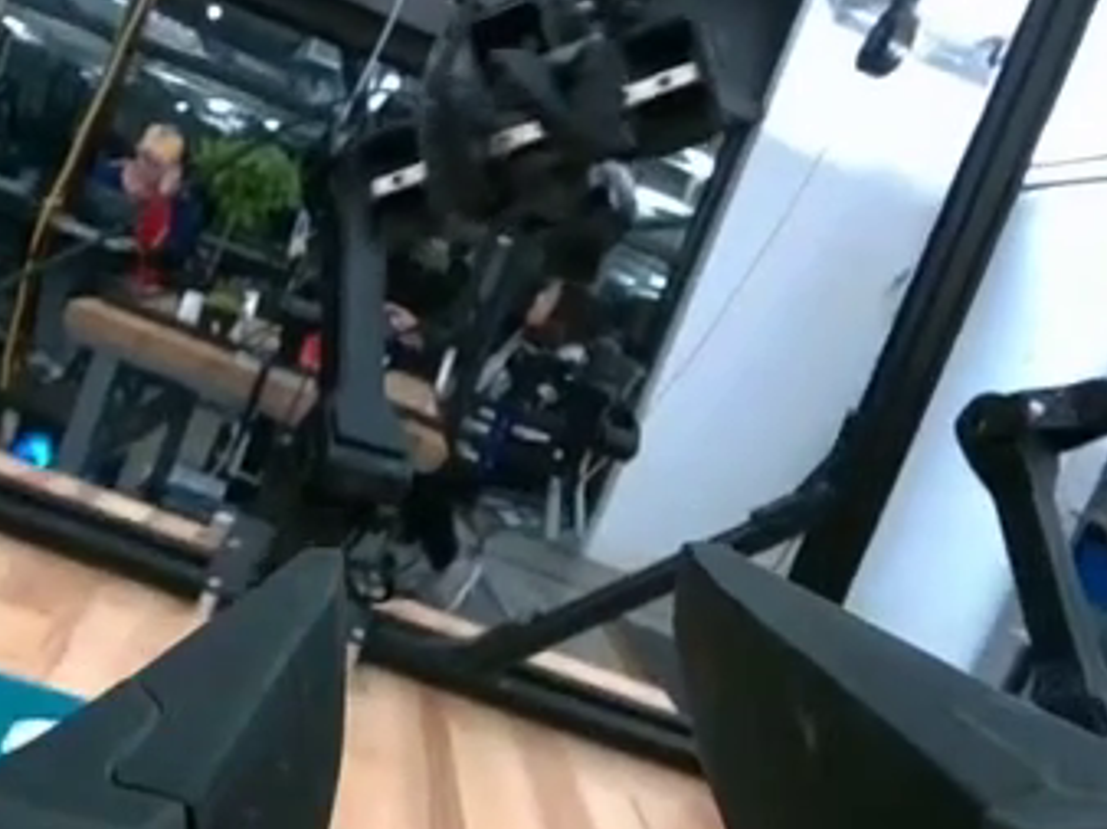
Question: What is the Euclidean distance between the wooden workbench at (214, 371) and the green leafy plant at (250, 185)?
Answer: About 81.5 cm apart.

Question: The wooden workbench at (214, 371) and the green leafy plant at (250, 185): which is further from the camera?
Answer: The farther one is the green leafy plant.

